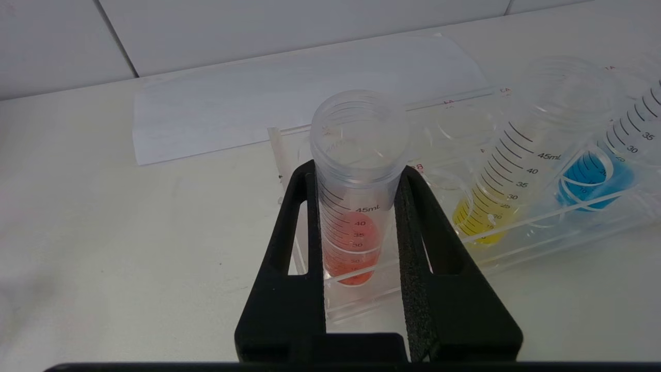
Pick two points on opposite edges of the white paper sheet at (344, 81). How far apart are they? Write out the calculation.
Actual span ≈ 30.9 cm
Edges: (133, 125), (468, 56)
Span in the image = √((468 − 133)² + (125 − 56)²) = 342 px
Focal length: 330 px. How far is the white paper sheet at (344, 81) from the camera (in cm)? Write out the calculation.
Depth = focal length × actual span / span in the image = 330 × 30.9 / 342 = 29.8 cm
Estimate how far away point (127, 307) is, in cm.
18.9
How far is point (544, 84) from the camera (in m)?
0.110
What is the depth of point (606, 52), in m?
0.339
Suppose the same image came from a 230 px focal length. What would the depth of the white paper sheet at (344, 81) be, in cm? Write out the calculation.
Depth = focal length × actual span / span in the image = 230 × 30.9 / 342 = 20.8 cm
